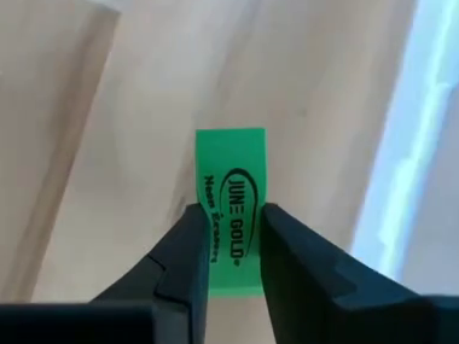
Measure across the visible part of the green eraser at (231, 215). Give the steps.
True size: about 4.3 cm
Endpoints: (231, 129), (231, 295)
Apparent size = 295 - 129 = 166 px
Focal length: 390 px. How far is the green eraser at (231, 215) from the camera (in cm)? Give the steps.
Depth = focal length * true size / apparent size = 390 * 4.3 / 166 = 10.1 cm
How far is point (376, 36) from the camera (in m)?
0.141
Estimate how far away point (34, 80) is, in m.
0.132
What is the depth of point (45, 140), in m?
0.133
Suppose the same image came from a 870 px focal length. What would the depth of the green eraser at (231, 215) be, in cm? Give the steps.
Depth = focal length * true size / apparent size = 870 * 4.3 / 166 = 22.5 cm
